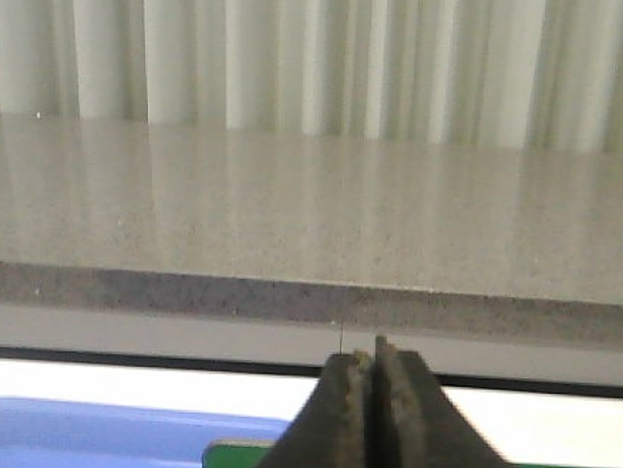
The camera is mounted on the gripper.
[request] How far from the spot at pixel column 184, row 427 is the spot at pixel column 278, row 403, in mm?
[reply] 101 mm
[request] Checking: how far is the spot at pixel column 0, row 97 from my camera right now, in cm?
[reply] 111.9 cm
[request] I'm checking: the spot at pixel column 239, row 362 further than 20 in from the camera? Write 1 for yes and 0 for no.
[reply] 1
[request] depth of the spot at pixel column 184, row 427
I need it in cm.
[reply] 48.9 cm
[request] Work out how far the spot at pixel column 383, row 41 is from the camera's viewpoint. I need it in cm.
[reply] 104.1 cm
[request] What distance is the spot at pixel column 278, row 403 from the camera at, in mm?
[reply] 571 mm
